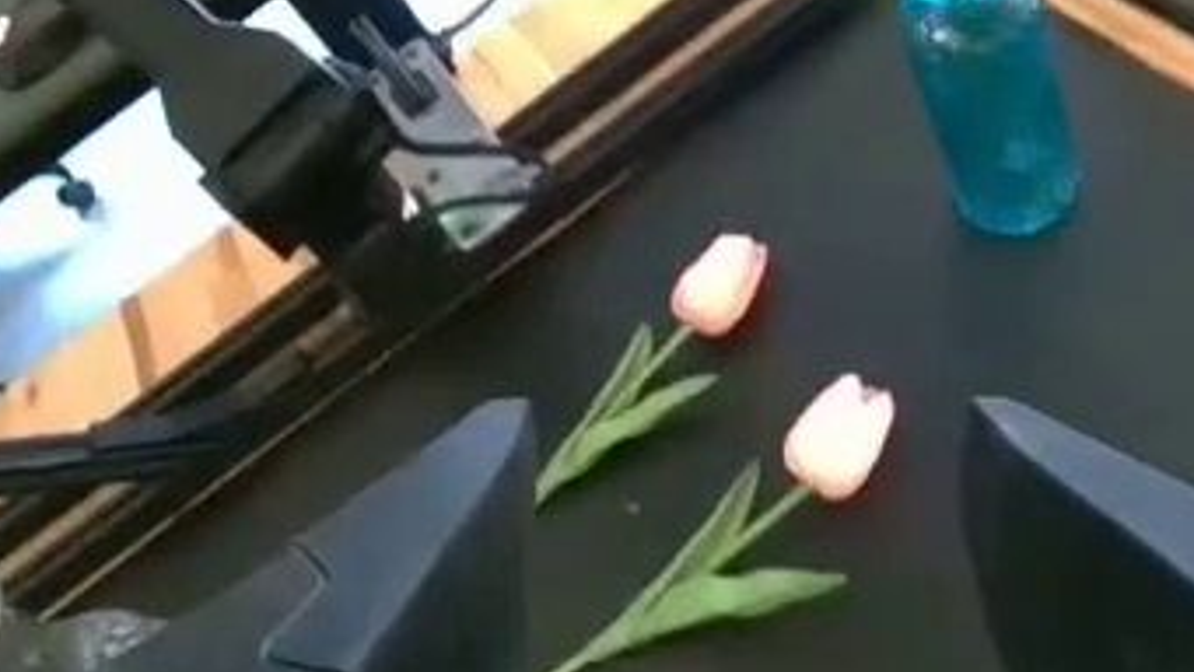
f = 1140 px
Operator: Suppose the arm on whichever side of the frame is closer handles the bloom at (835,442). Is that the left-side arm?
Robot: no
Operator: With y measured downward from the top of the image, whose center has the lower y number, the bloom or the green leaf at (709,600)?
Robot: the bloom
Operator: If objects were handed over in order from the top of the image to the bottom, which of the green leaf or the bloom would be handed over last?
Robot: the green leaf
